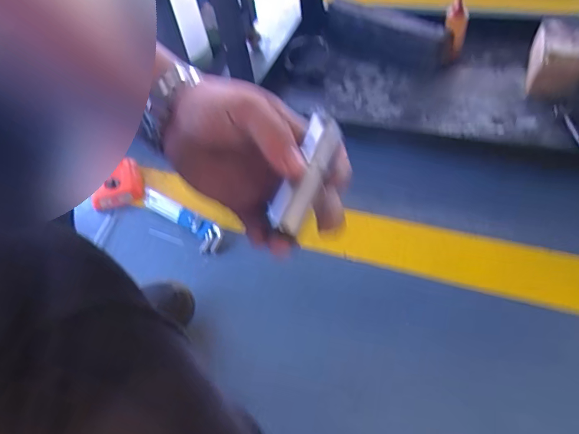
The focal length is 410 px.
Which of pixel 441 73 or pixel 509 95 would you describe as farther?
pixel 441 73

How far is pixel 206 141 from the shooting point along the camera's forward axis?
0.278m

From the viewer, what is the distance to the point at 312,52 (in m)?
1.017

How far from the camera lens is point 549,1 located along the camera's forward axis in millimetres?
1094

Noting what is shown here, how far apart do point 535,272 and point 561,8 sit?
855mm

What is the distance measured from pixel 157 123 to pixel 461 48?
0.813 metres

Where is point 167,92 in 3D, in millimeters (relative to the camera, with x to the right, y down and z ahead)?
(-86, -88, 287)

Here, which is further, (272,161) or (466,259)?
(466,259)

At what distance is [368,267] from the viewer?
69.8 cm

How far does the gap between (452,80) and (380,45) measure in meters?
0.194

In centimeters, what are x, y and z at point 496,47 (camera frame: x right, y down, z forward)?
(44.8, -36.8, 88.2)

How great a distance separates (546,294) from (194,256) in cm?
60.5

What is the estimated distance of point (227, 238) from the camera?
2.543 ft

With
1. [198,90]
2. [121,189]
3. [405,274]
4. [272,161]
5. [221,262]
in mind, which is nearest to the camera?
[272,161]

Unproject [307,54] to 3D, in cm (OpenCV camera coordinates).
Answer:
(4.5, -41.4, 103.5)

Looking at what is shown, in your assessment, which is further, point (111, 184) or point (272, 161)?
point (111, 184)

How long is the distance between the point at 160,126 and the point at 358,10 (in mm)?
895

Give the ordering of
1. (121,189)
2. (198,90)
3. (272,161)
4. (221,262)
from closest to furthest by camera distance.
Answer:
(272,161) < (198,90) < (221,262) < (121,189)

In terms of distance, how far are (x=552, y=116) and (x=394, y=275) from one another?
17.50 inches

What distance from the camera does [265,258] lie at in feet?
2.450

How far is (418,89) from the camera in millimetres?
866

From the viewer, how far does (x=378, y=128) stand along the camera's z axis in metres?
0.789

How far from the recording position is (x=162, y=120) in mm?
289
